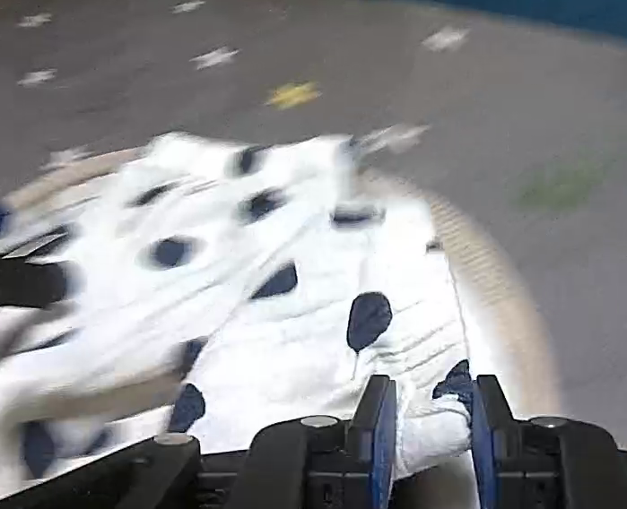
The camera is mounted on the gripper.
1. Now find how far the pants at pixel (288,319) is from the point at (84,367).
approx. 0.070m
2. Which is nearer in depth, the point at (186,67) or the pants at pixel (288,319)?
the pants at pixel (288,319)
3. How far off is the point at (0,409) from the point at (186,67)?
approx. 0.275m
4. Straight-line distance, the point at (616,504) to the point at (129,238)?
approx. 0.243m
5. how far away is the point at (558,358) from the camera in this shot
approx. 0.209m
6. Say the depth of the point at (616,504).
approx. 0.068m
